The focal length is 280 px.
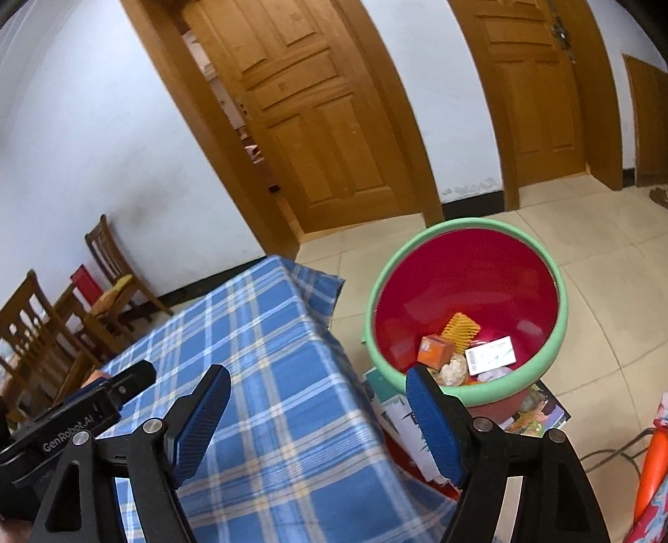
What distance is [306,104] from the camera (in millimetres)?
1302

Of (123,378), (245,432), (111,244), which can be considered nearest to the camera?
(123,378)

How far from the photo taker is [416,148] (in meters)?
1.128

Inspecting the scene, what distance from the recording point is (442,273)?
39.8 cm

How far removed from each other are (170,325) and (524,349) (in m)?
0.648

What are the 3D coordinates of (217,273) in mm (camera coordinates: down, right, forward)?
(7, -760, 1706)

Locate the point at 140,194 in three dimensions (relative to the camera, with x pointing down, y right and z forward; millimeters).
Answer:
(-497, -1166, 1353)

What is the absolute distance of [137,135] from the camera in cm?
112.3

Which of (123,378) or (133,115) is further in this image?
(133,115)

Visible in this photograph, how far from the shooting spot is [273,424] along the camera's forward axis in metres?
0.224

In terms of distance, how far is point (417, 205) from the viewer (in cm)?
150.4

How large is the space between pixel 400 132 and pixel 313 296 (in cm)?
94.1

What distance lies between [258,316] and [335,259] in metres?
1.144

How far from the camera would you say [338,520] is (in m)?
0.136

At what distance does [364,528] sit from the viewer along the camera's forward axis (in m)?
0.125

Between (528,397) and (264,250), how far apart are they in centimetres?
144.6

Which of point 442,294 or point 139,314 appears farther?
point 139,314

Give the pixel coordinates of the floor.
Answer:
[620,275]
